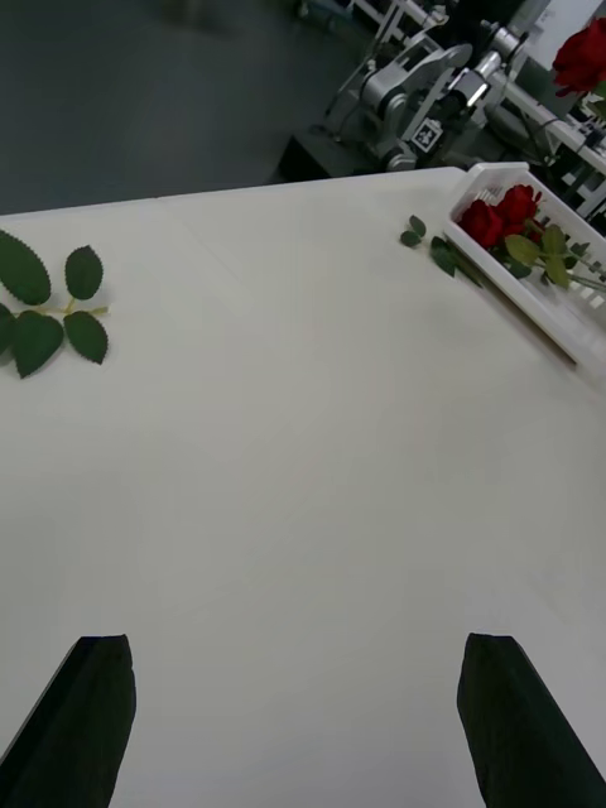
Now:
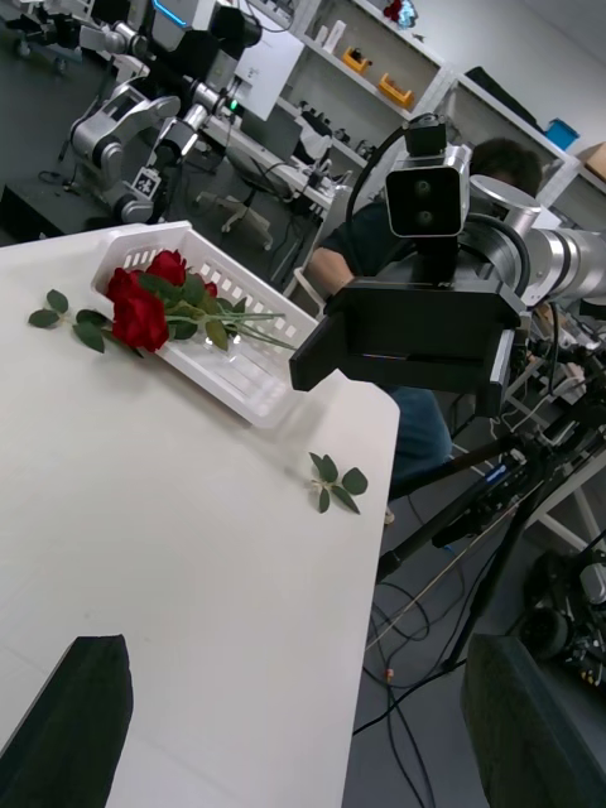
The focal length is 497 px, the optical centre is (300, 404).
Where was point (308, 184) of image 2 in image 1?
[585, 144]
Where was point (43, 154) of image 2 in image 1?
[313, 109]
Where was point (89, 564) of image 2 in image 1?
[479, 447]
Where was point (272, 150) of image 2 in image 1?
[546, 106]
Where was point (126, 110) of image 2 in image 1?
[418, 60]
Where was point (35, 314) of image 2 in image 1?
[404, 235]
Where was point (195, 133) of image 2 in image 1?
[484, 82]
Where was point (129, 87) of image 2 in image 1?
[425, 37]
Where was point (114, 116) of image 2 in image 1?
[405, 67]
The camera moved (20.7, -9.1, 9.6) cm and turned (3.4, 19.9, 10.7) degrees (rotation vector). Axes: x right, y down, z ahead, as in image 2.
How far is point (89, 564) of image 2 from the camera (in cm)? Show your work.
In image 1: (479, 447)
Lens distortion: small
Corrected for the turn = (479, 447) rotated by (-3.4, -19.9, -10.7) degrees = (308, 457)
Shift in x = 308 − 89 = 219 px
Pixels from centre = 308 − 300 = 8 px
Depth = (focal length × move right − pixels from centre × move ahead) / shift = (497 × 20.7 − 8 × 9.6) / 219 = (10287.9 − 76.8) / 219 = 10211.1 / 219 = 46.6 cm
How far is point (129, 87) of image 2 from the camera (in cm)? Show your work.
In image 1: (425, 37)
Lens distortion: too large to triangulate
Depth ≈ 194.0 cm
